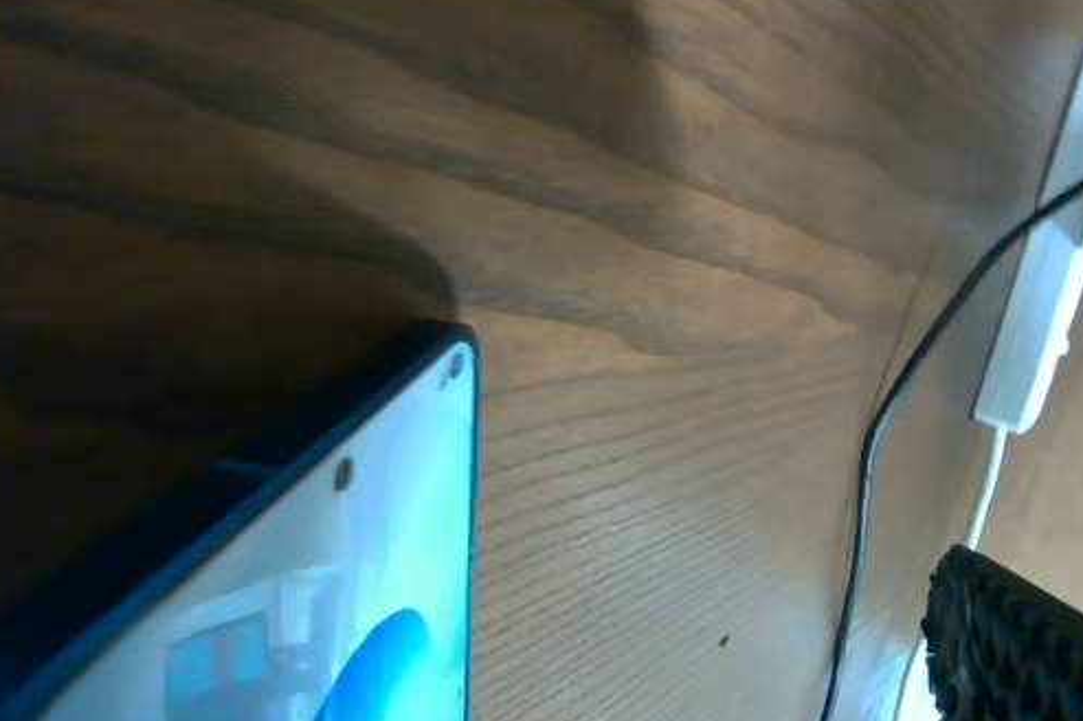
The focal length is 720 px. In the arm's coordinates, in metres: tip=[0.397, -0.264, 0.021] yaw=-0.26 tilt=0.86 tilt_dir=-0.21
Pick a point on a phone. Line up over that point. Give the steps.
Phone: pixel (288, 627)
Where the gripper would land: (494, 511)
Gap right in the picture ≈ -0.035 m
Gap up in the picture ≈ 0.012 m, ignoring height (the point only appears below the landing spot because of the viewpoint)
Picture right, in the arm's axes = (cos(yaw), sin(yaw)) = (cos(-0.26), sin(-0.26)) = (0.966, -0.257)
Picture up, in the arm's axes = (-sin(yaw), cos(yaw)) = (0.257, 0.966)
Move = gap right × picture right + gap up × picture up = -0.035 × (0.966, -0.257) + 0.012 × (0.257, 0.966) = (-0.031, 0.021) m
Goal = tip + move = (0.397, -0.264) + (-0.031, 0.021) = (0.366, -0.243) m
Distance to move = √((-0.031)² + 0.021²) = 0.037 m
Already lined up (within 0.02 m)? 0.037 ≥ 0.02, so no
